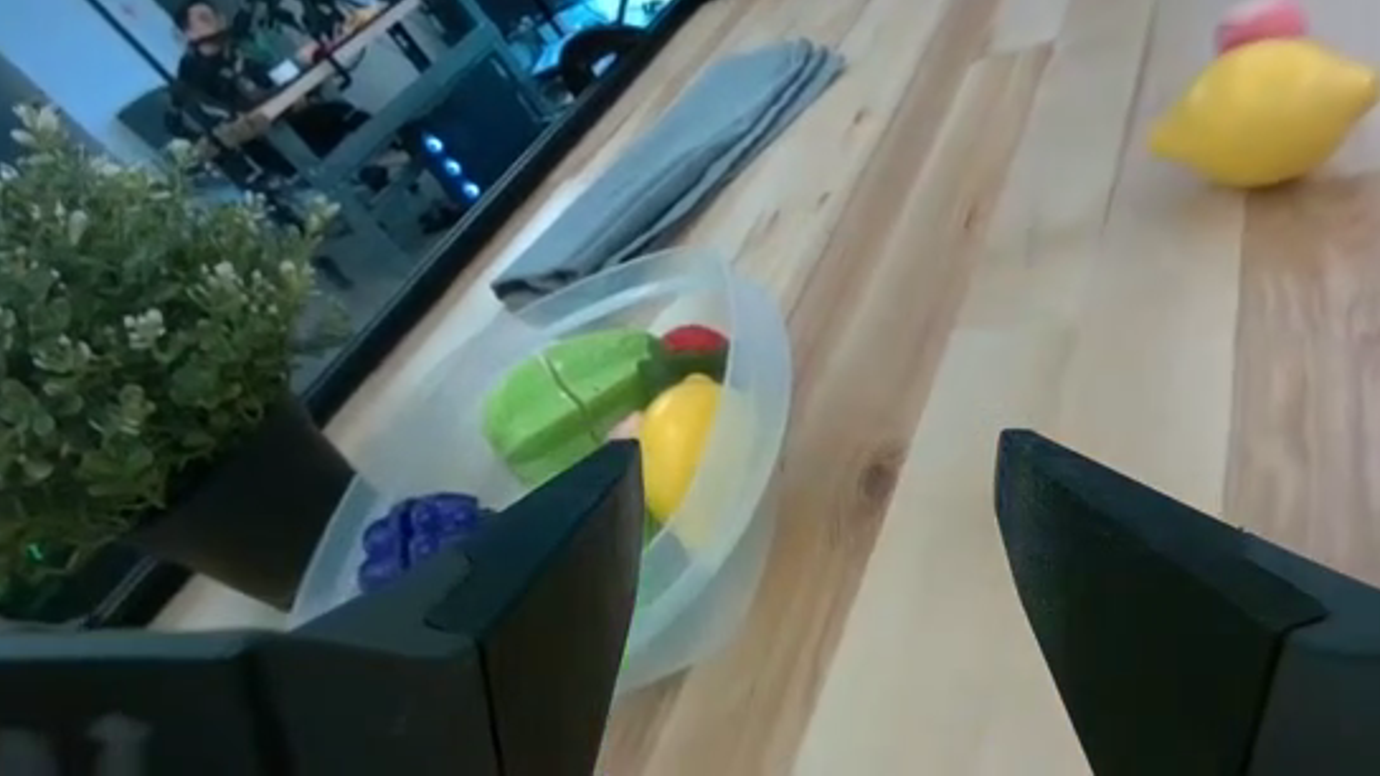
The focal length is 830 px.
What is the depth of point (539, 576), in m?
0.07
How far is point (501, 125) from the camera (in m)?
3.46
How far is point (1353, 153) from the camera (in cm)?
26.0
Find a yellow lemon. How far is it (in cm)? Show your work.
Location: (1256, 125)
Edges: (1210, 65), (1322, 161)
Size in the image = sqrt((1322 - 1210)^2 + (161 - 65)^2) = 148 px
Physical size: about 4.5 cm
Distance from the camera = focal length * physical size / size in the image = 830 * 4.5 / 148 = 25.2 cm
